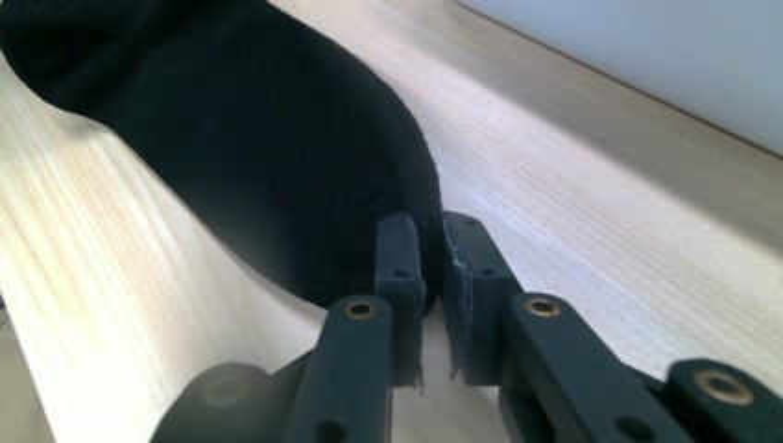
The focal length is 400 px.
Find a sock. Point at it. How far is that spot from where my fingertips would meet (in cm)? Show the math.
Where the fingertips would meet: pixel (422, 252), depth ≈ 11.2 cm
Sock: pixel (268, 126), depth ≈ 14.7 cm
Ahead = object depth - fingertip depth = 14.7 - 11.2 = 3.5 cm
Right of the fingertips ≈ -5.4 cm
Down from the fingertips ≈ -4.4 cm
Distance = sqrt(ahead^2 + right^2 + down^2) = sqrt(3.5^2 + (-5.4)^2 + (-4.4)^2) = 7.8 cm
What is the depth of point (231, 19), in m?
0.174
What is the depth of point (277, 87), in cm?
15.6
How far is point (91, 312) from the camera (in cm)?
14.1
